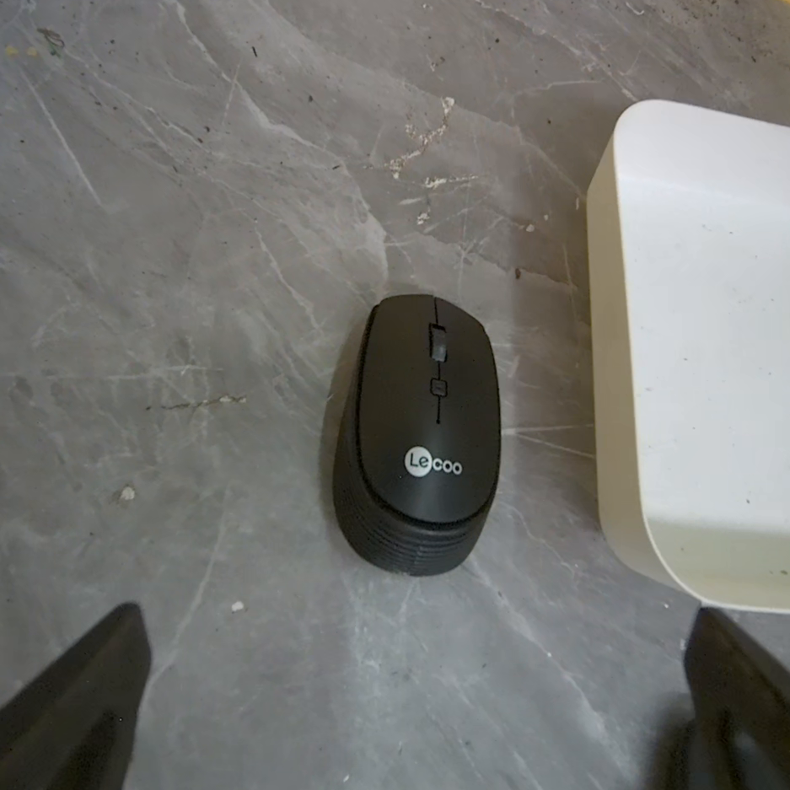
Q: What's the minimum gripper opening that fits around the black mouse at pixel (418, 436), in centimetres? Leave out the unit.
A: 5.8
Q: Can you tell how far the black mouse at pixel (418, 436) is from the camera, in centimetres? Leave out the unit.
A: 19.4
